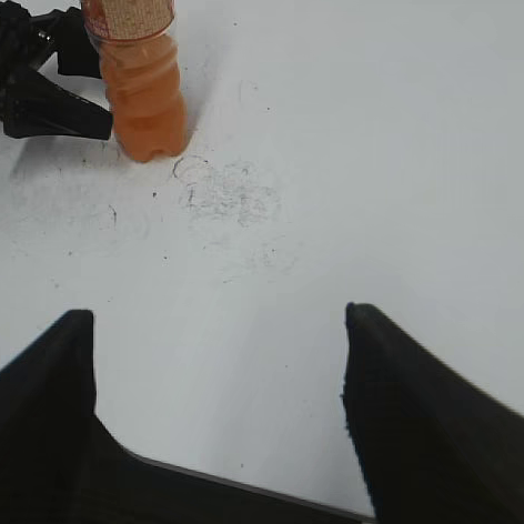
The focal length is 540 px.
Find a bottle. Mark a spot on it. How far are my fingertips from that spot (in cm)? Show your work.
Where the fingertips would meet: at (220, 351), depth: about 12.1 cm
Bottle: at (128, 23), depth: about 32.2 cm
Ahead = object depth - fingertip depth = 32.2 - 12.1 = 20.1 cm
Right of the fingertips: about -5.6 cm
Down from the fingertips: about -15.1 cm
Distance = sqrt(ahead^2 + right^2 + down^2) = sqrt(20.1^2 + (-5.6)^2 + (-15.1)^2) = 25.8 cm
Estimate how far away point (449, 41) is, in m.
0.51
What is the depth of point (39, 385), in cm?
8.7
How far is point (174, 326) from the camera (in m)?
0.36
